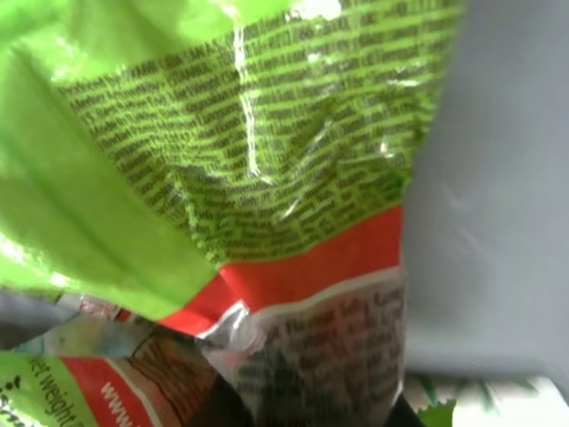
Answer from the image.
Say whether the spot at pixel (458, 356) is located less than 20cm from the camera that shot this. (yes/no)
yes
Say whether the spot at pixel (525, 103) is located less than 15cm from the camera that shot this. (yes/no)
yes
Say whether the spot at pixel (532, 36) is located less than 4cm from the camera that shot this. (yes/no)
no
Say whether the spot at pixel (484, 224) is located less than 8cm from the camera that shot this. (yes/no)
no
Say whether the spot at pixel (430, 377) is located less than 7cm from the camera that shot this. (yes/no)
no
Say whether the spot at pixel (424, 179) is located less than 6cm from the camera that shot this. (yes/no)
no
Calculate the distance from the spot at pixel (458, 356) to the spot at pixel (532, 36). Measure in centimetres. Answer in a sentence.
The distance is about 9.3cm.
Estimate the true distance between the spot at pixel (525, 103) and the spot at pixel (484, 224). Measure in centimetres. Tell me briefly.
Roughly 3.3cm.
